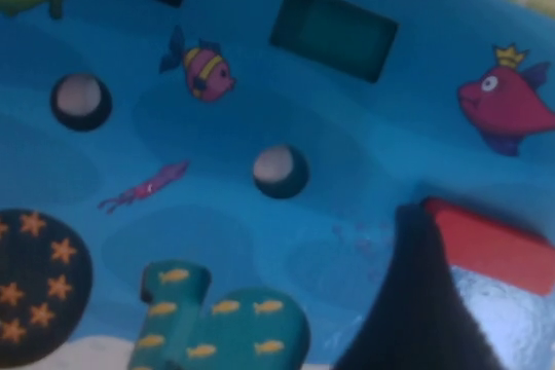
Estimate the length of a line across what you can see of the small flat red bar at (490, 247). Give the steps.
Real size ≈ 1.3 cm
Endpoints: (481, 273), (500, 221)
Size in pixels = √((500 - 481)² + (273 - 221)²) = 55 px
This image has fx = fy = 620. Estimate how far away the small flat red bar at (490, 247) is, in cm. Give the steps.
Distance from the camera = focal length × real size / size in pixels = 620 × 1.3 / 55 = 14.7 cm
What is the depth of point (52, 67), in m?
0.143
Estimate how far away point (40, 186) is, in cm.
14.7
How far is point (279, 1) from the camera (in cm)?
14.3
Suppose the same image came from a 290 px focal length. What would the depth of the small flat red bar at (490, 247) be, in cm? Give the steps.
Distance from the camera = focal length × real size / size in pixels = 290 × 1.3 / 55 = 6.9 cm
